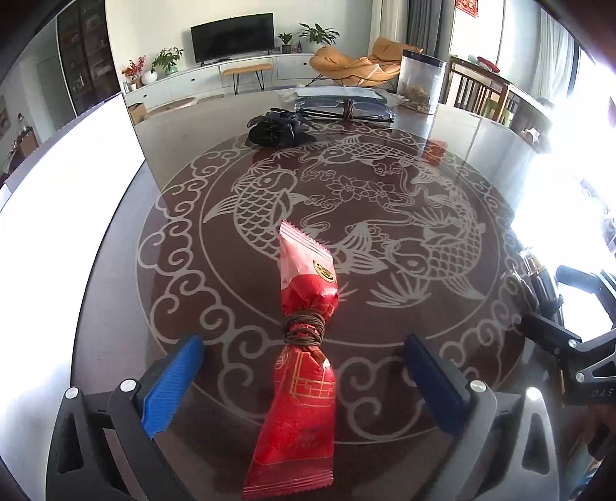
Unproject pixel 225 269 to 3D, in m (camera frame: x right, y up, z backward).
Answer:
(-0.047, -0.001, -0.139)

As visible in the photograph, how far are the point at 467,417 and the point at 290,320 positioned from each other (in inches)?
3.05

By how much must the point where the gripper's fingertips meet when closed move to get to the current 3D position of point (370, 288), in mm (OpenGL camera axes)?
(39, 23, -2)

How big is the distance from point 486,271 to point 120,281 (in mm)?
267

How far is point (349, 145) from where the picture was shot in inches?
8.90

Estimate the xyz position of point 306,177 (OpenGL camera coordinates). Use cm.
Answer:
(0.4, 7.6, -19.0)

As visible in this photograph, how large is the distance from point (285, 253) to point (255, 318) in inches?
1.59

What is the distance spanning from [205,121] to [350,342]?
35.0 cm

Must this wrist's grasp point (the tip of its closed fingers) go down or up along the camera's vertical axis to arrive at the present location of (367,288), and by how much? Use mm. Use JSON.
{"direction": "up", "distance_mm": 23}

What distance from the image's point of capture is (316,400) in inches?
3.00

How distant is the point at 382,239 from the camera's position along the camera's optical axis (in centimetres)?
15.2

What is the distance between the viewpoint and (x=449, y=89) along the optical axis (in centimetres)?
146.6

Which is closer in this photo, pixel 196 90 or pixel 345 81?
pixel 345 81

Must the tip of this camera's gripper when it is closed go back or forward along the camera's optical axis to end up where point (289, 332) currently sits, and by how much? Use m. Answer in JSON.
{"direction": "back", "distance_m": 0.036}

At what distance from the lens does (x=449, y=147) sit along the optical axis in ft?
0.819

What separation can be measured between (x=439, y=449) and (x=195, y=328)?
0.481 ft

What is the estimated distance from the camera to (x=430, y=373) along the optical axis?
0.078m

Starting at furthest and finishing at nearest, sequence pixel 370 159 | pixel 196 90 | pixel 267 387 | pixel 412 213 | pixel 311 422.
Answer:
pixel 196 90 > pixel 370 159 > pixel 412 213 > pixel 267 387 > pixel 311 422

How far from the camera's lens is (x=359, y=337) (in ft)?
0.381

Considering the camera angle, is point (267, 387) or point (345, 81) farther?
point (345, 81)

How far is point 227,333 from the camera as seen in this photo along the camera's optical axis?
0.117 metres

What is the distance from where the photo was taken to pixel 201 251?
0.147m

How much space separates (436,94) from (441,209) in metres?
0.320

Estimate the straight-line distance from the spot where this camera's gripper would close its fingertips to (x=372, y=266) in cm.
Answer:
5.6

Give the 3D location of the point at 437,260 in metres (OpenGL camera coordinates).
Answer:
(0.092, 0.005, -0.143)

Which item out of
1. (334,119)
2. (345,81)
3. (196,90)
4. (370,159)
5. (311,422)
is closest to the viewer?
(311,422)
